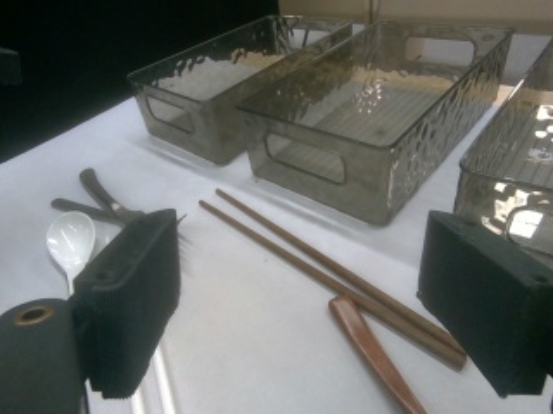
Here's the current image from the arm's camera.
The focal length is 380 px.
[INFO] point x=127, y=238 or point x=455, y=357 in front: point x=127, y=238
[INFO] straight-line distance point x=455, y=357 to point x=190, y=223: 231 millimetres
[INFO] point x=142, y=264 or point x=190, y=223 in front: point x=142, y=264
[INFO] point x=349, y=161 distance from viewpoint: 277 millimetres
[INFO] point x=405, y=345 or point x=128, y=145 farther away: point x=128, y=145
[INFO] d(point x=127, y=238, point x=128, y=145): 425 millimetres
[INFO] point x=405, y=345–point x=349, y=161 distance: 130 millimetres
